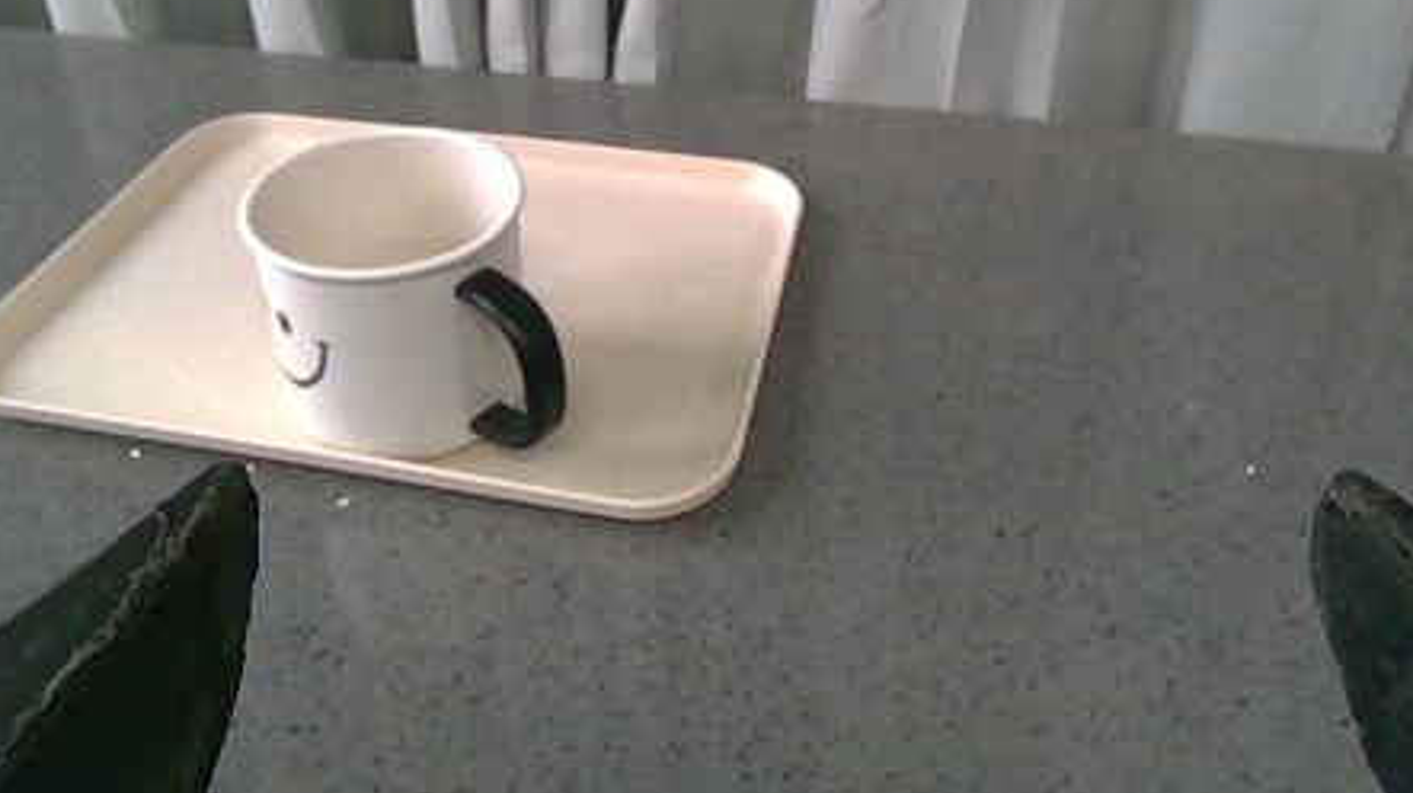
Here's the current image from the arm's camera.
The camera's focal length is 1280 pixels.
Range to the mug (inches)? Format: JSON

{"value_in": 15.9}

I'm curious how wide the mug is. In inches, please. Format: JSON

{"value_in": 3.4}

